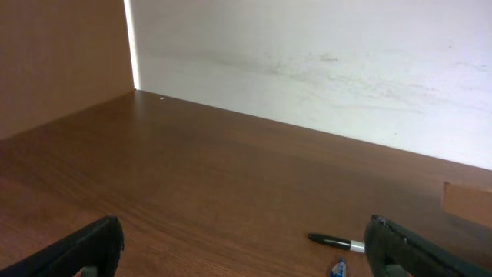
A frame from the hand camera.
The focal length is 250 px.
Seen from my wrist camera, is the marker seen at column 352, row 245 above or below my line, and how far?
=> Down 18 centimetres
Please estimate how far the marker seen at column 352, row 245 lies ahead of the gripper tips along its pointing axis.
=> About 15 centimetres
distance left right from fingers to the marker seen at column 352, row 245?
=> Right 13 centimetres
